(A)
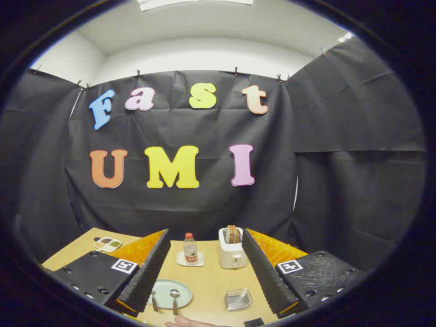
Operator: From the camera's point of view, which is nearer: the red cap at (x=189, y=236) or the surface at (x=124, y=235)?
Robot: the red cap at (x=189, y=236)
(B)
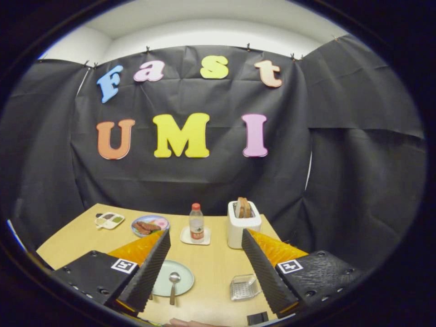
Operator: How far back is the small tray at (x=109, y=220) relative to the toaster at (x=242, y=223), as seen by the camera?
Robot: 99 mm
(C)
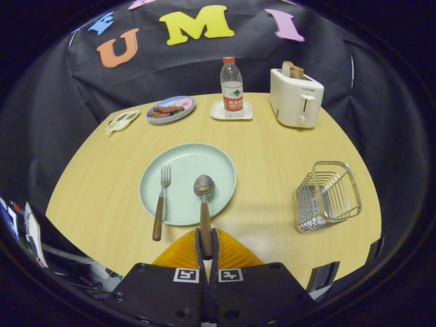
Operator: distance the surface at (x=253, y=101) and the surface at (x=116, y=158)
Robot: 559 mm
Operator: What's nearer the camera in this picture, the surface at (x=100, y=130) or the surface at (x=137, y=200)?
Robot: the surface at (x=137, y=200)
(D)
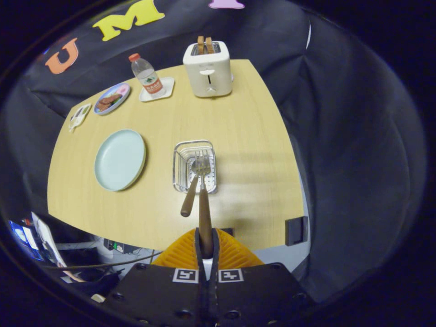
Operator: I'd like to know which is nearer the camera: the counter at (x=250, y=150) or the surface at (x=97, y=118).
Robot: the counter at (x=250, y=150)
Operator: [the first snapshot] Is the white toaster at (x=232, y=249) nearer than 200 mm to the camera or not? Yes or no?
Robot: no
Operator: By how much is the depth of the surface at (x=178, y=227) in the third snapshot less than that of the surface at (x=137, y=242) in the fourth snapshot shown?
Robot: 55 mm
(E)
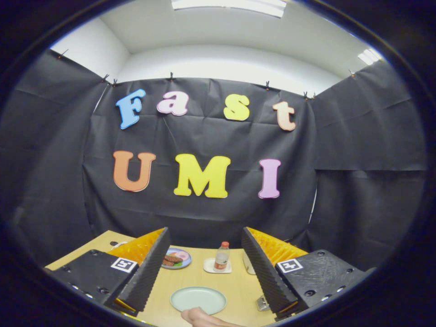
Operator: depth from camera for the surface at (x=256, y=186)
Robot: 932 mm
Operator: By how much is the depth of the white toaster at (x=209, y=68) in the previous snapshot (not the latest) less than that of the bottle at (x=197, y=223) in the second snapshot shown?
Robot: 219 mm
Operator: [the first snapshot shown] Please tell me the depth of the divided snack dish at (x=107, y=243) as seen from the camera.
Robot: 529 mm
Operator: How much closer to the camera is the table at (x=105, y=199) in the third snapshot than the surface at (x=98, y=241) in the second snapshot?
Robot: 113 mm
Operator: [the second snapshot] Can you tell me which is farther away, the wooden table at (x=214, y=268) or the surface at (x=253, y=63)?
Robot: the surface at (x=253, y=63)
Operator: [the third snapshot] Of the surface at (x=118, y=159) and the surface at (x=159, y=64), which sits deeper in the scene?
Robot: the surface at (x=159, y=64)
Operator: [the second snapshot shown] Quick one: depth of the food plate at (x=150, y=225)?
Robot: 600 mm
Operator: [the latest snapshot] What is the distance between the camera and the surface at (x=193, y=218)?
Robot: 868 mm
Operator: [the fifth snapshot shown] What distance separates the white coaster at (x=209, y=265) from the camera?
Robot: 561 mm
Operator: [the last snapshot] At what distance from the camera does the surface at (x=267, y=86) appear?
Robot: 1029 mm
